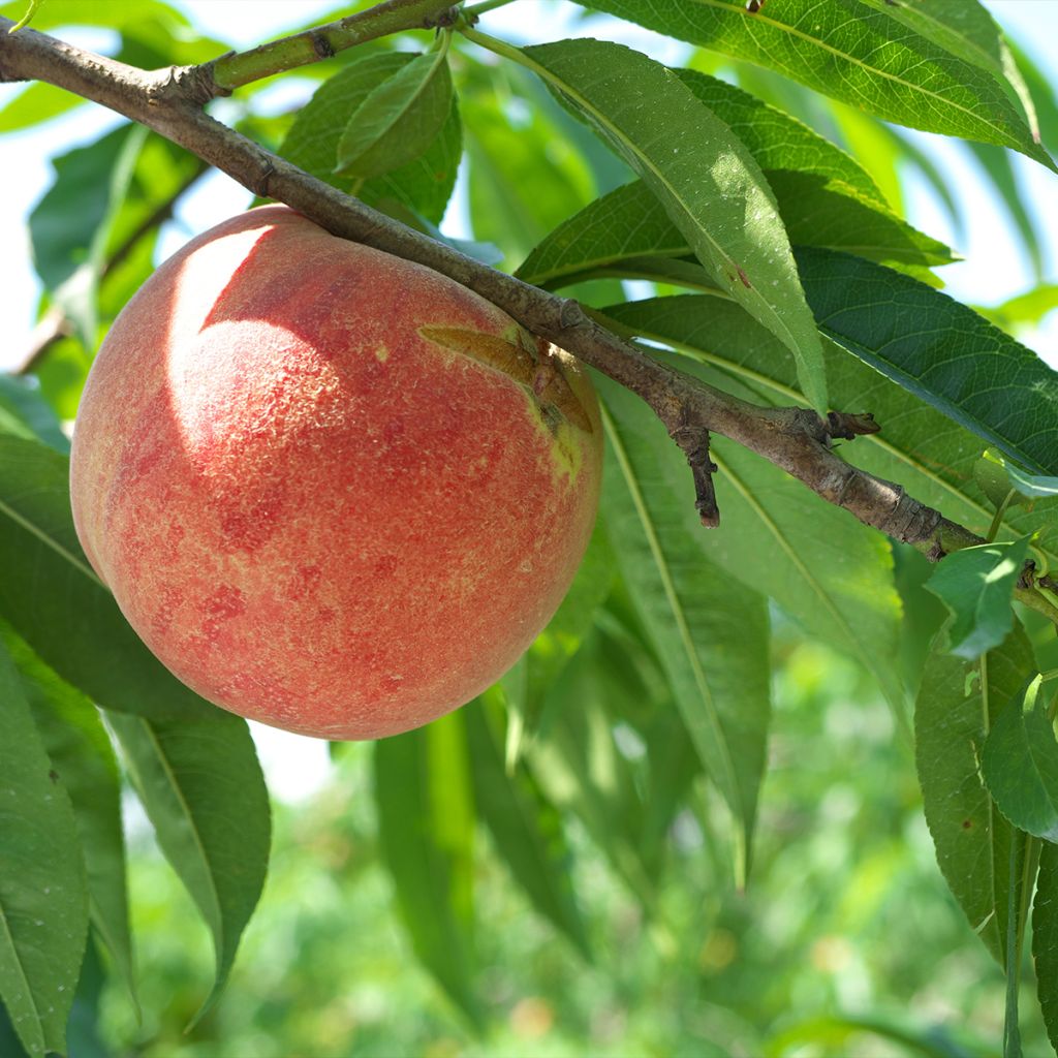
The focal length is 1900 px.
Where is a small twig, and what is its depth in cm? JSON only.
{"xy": [701, 472], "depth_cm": 27.2}
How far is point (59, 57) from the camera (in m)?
0.30
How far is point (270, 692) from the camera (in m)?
0.28
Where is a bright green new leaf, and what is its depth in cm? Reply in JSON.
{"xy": [694, 183], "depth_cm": 27.4}
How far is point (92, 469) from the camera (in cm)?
28.4
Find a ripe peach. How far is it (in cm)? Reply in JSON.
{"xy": [329, 477], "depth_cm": 26.4}
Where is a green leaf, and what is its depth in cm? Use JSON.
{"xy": [688, 608], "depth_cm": 36.9}
